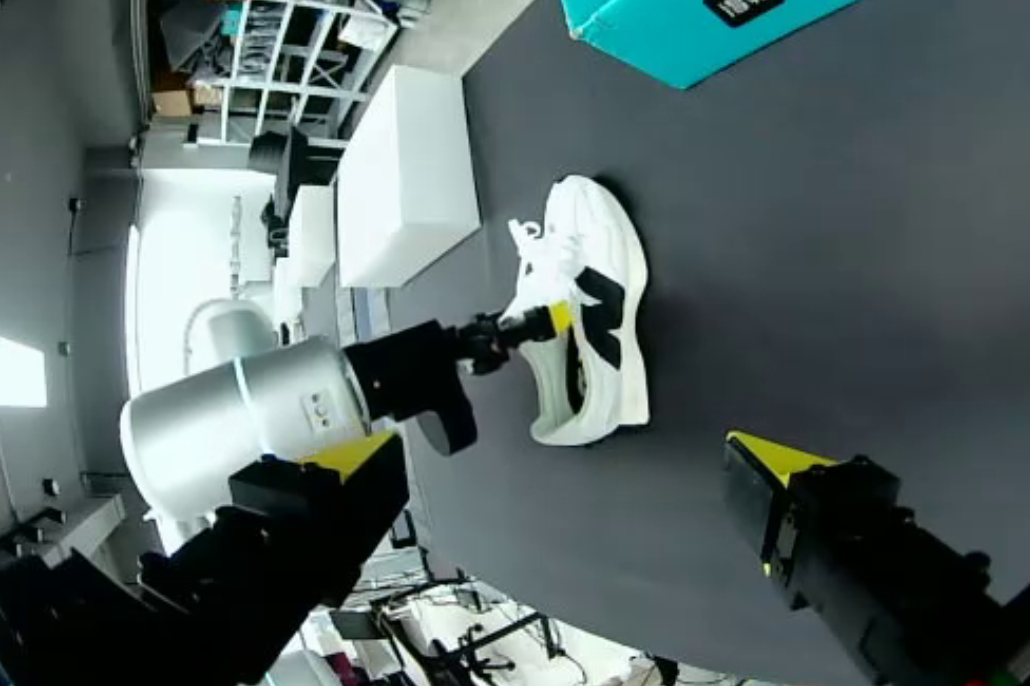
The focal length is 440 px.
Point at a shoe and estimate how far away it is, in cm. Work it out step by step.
Location: (583, 212)
Opposite edges: (589, 442), (604, 189)
Apparent size = √((604 - 589)² + (442 - 189)²) = 253 px
Physical size ≈ 26.4 cm
Distance from the camera = focal length × physical size / apparent size = 440 × 26.4 / 253 = 45.9 cm
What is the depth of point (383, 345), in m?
0.308
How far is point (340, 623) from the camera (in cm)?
160.6
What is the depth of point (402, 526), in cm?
120.0
